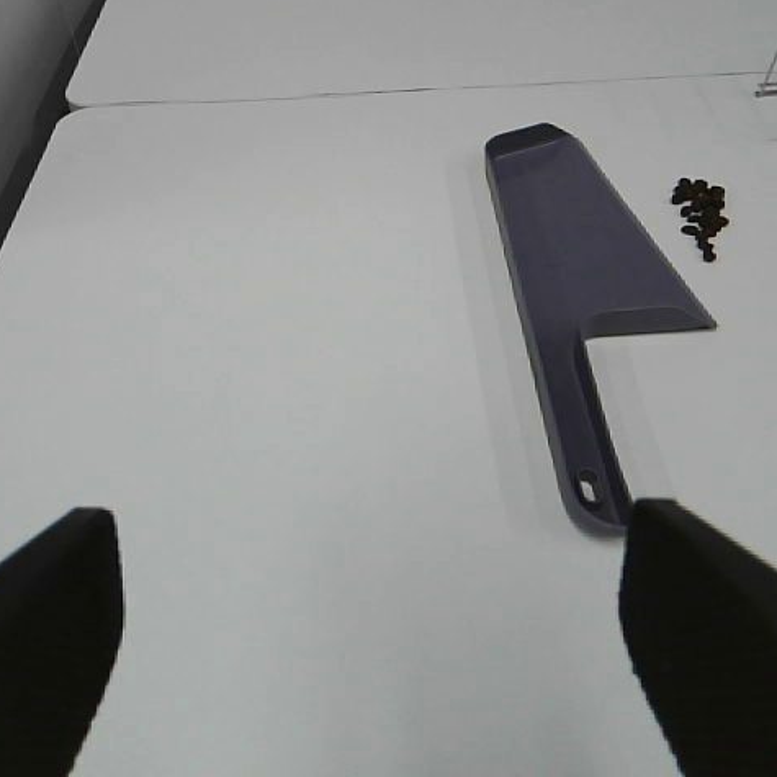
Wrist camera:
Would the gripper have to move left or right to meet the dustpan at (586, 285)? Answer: Right.
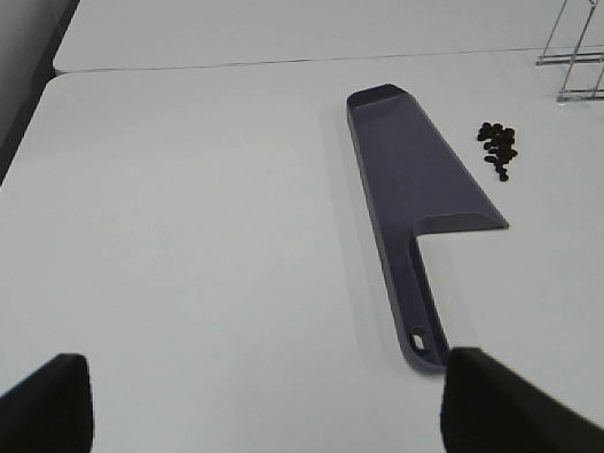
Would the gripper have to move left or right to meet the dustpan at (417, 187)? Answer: Right.
